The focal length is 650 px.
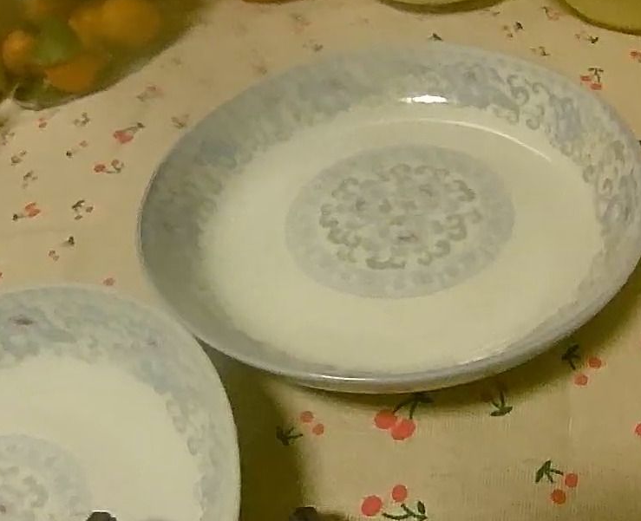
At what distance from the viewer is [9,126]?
1.243ft

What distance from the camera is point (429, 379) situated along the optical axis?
6.35 inches

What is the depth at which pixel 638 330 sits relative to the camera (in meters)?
0.186

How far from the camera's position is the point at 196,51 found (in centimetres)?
37.9

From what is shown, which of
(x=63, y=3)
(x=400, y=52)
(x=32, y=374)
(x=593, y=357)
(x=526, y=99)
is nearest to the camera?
(x=593, y=357)

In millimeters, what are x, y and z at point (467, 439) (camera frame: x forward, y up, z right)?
(172, -48, 42)

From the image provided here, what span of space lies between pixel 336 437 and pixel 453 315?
0.052 m

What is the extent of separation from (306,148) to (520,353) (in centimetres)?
14.7

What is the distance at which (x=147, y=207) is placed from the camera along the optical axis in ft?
0.741

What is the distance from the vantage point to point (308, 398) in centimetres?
19.1

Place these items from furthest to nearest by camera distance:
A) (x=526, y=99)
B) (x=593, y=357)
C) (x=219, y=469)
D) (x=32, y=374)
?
(x=526, y=99) → (x=32, y=374) → (x=593, y=357) → (x=219, y=469)

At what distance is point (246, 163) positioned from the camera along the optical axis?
26.7cm

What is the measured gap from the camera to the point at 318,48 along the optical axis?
351 millimetres

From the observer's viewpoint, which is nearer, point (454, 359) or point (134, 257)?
point (454, 359)

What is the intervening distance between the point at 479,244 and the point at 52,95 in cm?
29.0

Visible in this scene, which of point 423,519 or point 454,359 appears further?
point 454,359

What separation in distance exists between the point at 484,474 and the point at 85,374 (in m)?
0.125

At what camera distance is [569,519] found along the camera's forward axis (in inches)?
5.88

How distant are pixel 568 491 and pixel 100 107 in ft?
1.030

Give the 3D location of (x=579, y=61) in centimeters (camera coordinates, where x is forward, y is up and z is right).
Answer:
(29.9, 10.3, 13.2)

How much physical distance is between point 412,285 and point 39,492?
131 mm

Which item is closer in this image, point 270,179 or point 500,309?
point 500,309

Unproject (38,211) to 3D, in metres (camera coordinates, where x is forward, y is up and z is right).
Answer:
(0.297, 0.028, -0.136)
